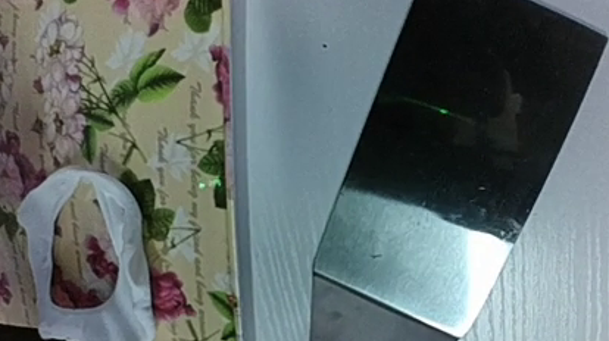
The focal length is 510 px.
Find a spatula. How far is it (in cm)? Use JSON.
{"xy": [490, 68], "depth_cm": 17.3}
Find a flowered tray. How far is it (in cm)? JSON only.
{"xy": [91, 63], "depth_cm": 20.8}
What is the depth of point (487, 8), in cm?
16.6
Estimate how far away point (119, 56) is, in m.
0.204
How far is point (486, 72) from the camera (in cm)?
17.4
